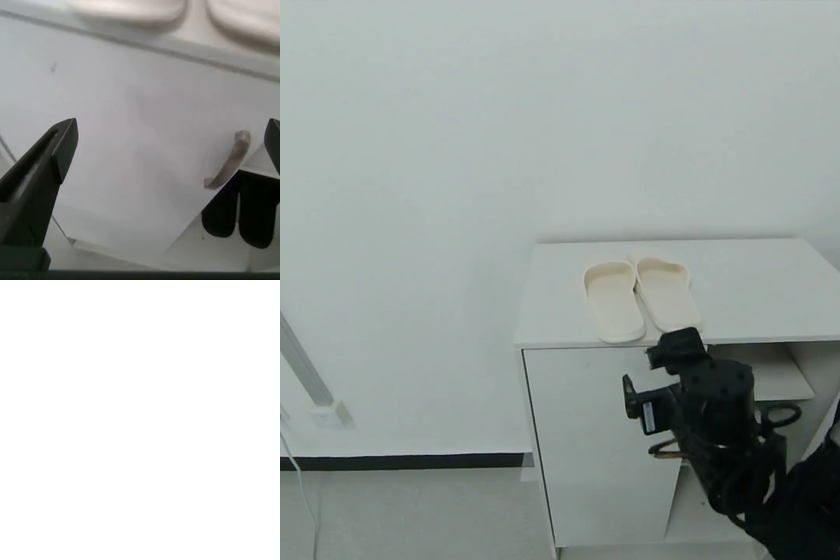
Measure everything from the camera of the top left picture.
[request] ok so pixel column 20, row 171 and pixel column 272, row 144, which one is further away from the camera in this shot
A) pixel column 20, row 171
B) pixel column 272, row 144
[reply] B)
[request] Tell me how far into the scene pixel column 0, row 212 sits, measured from the camera.
A) 0.155 m
B) 0.071 m
[reply] B)
[request] How far off is pixel column 0, row 167 from whoever took this picture?
A) 1.165 m
B) 0.785 m
[reply] B)
[request] What's the z-distance of pixel column 16, row 176 from the camera?
A) 0.178 m
B) 0.059 m
C) 0.123 m
D) 0.085 m
[reply] D)
[request] Give me the depth of pixel column 8, row 222.
A) 0.035 m
B) 0.068 m
[reply] B)
